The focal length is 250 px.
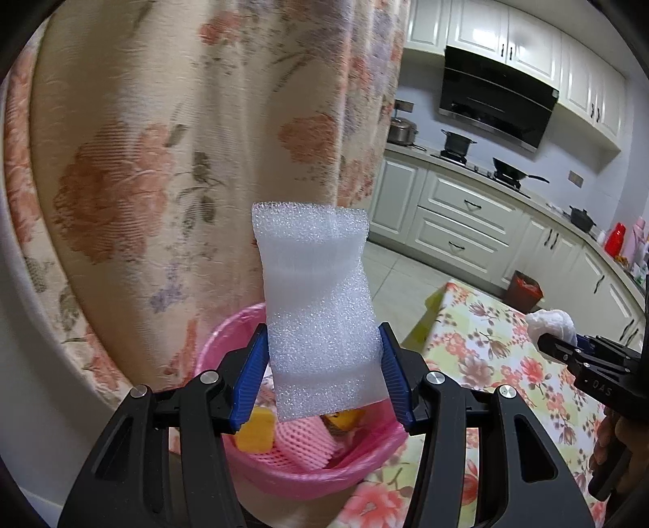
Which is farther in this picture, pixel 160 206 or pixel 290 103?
pixel 290 103

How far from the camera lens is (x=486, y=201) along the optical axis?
1.382 m

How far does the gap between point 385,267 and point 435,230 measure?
0.459m

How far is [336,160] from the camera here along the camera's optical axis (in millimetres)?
310

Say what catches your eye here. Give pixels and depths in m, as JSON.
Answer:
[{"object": "floral curtain", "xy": [162, 163], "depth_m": 0.137}, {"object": "pink-lined trash bin", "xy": [227, 337], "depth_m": 0.286}, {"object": "white foam block", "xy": [321, 309], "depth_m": 0.114}]

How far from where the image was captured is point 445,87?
1.395 metres

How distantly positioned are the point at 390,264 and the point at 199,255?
1646 millimetres

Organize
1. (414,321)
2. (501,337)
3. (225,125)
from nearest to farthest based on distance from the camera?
(225,125), (501,337), (414,321)

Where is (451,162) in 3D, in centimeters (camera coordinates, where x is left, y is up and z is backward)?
(-85.7, 72.0, -144.4)

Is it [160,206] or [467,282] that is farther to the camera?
[467,282]

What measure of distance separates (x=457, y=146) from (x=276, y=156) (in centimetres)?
178.3

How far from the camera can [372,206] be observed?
6.032 ft

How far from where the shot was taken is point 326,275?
11.6cm

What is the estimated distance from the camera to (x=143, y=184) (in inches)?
4.80

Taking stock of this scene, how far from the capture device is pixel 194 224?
21.8cm

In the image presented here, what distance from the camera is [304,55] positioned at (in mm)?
202

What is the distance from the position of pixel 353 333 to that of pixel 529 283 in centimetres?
185.8

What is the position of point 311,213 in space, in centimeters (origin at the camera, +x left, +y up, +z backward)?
(0.6, 2.3, -10.6)
